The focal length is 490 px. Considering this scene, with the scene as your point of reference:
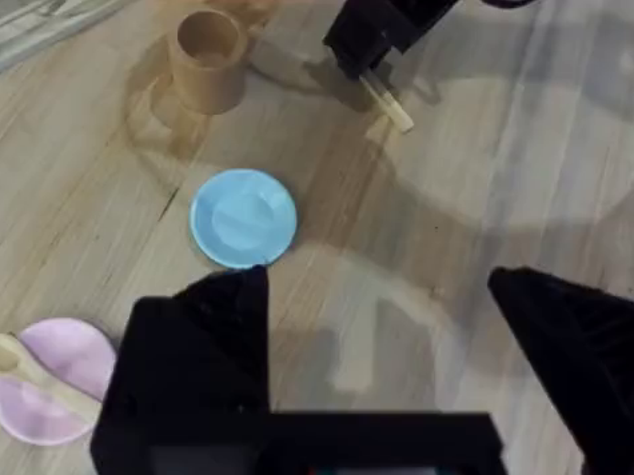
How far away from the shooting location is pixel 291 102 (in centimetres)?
41.1

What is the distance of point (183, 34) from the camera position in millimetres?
354

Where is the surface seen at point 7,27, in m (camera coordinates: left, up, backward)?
(0.248, 0.169, -0.369)

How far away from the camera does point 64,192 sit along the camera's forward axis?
348mm

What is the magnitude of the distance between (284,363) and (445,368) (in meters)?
0.118

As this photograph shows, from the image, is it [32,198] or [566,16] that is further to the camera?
[566,16]

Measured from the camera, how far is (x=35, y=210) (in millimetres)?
339

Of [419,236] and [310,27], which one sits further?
[310,27]

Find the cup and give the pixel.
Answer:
[210,58]

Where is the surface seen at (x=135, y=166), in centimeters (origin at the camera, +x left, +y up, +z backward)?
(14.1, 5.5, -36.6)

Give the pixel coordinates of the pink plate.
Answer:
(62, 414)

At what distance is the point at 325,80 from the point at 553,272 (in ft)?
0.800

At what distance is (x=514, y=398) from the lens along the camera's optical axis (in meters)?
0.367

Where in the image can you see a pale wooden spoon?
[34, 375]

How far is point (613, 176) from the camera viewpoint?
447 millimetres

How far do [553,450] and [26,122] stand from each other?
46.0 cm

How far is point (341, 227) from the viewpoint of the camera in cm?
38.3

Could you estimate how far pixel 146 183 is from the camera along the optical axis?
0.363m

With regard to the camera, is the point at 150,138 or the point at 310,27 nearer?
the point at 150,138

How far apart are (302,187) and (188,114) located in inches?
4.36
